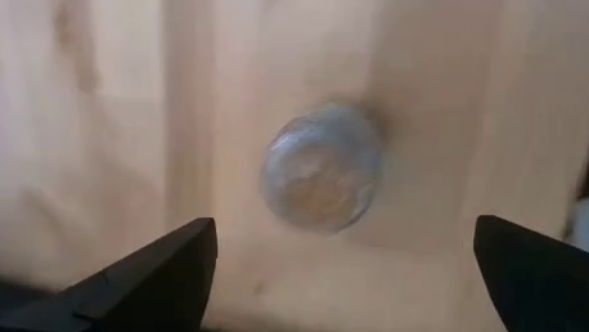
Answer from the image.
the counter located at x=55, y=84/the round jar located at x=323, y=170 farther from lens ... the counter
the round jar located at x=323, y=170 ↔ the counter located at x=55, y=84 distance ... 16.0 centimeters
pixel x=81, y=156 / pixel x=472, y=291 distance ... 20.9 centimeters
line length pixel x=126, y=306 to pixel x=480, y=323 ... 18.1 centimeters
